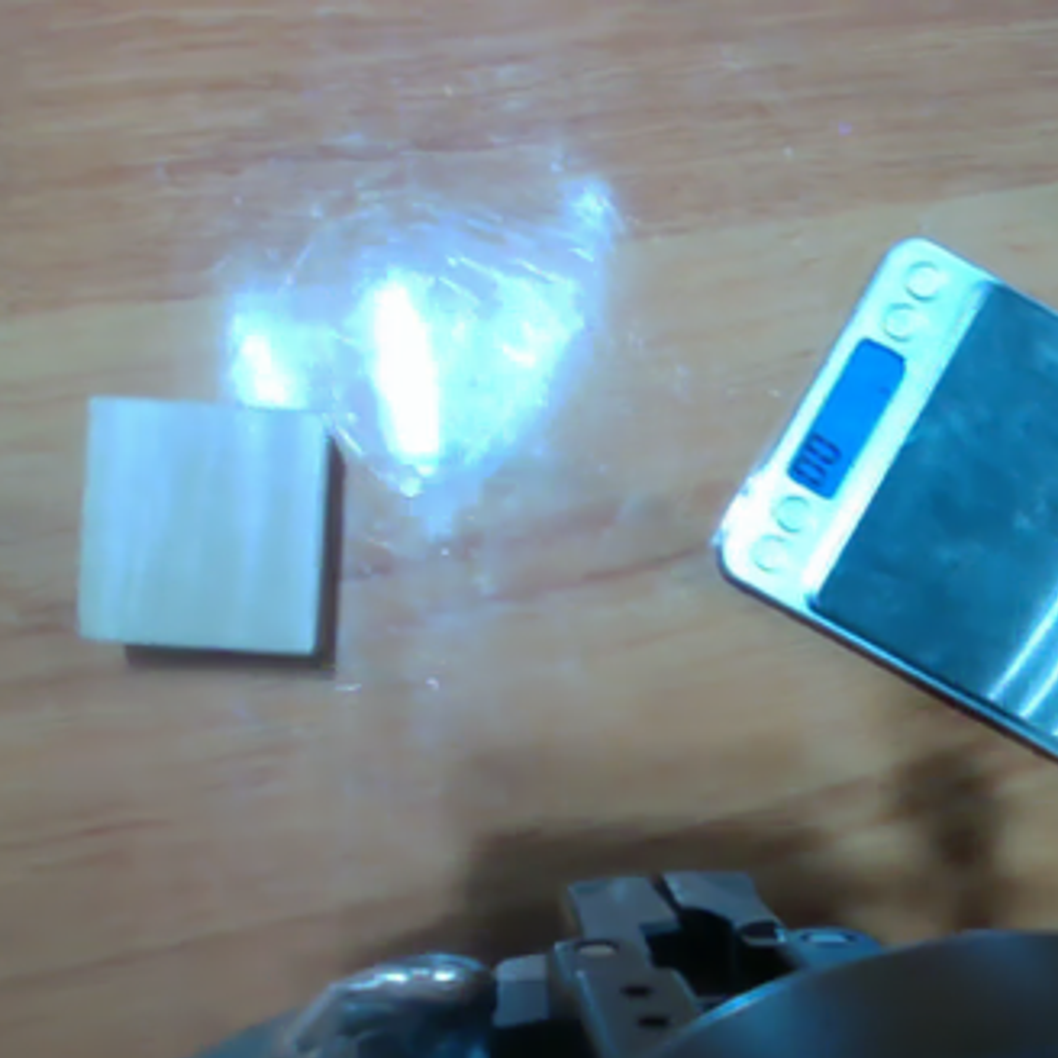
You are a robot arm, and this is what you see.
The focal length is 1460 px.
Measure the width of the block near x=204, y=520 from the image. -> I'd put it at 6.0 cm.
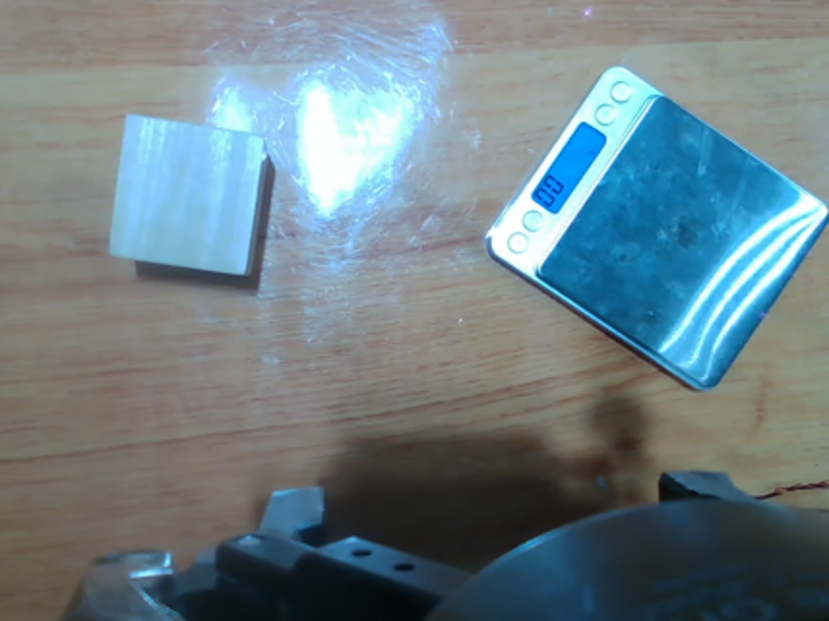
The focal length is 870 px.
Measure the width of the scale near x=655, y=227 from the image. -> I'd put it at 12.4 cm.
